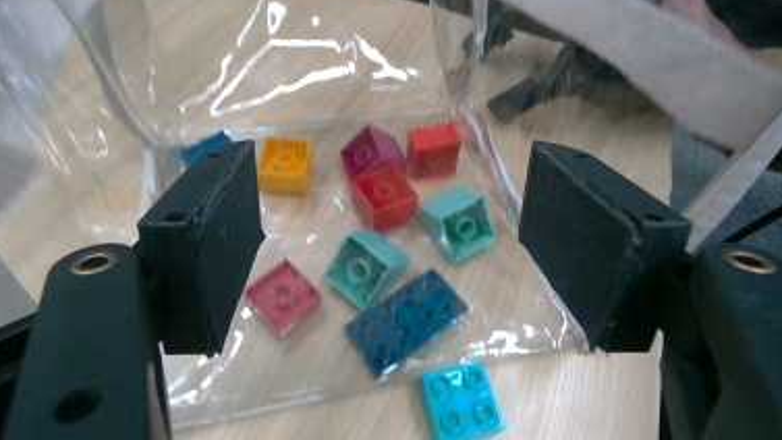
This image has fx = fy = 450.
Operator: What's your best estimate of how long the blue brick near (393, 328) is? Report lengths in centimeters.
Robot: 6.3 centimetres.
Operator: For my lab report, what is the width of the blue brick near (393, 328)? Report lengths in centimeters.
Robot: 3.0 centimetres.
